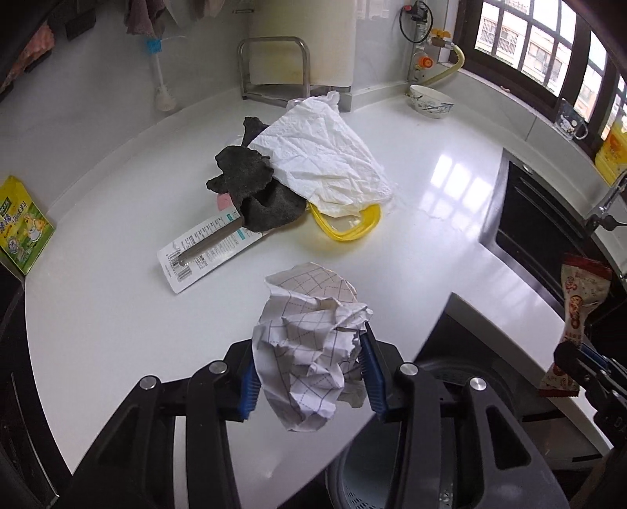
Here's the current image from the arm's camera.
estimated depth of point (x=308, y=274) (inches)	4.1
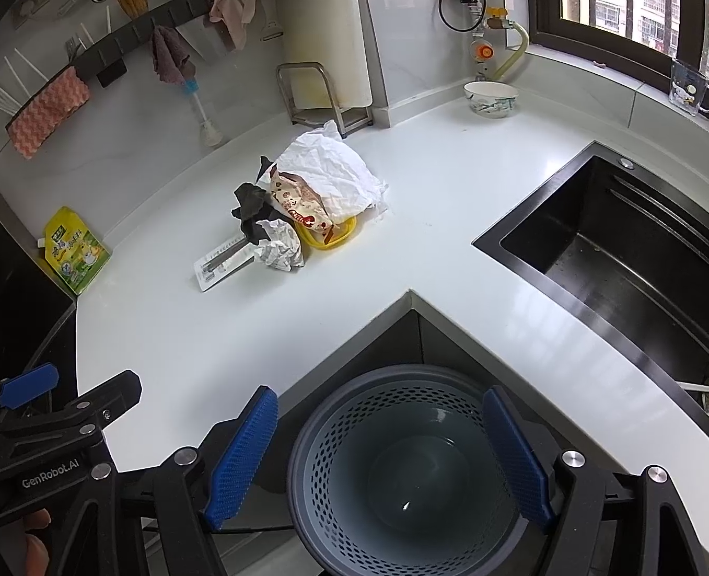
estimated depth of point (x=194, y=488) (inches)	2.5
